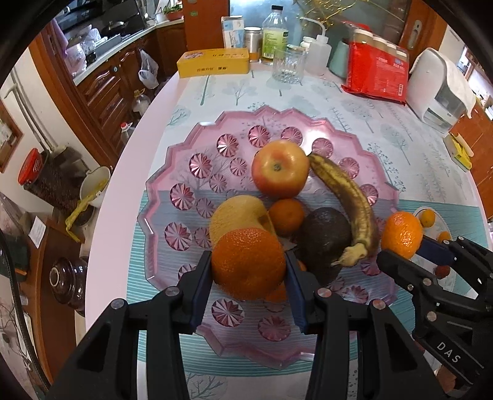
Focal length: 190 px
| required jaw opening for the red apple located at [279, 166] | 5.9 centimetres |
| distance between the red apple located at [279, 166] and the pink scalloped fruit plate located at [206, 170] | 8.3 centimetres |
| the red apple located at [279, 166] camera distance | 18.7 centimetres |
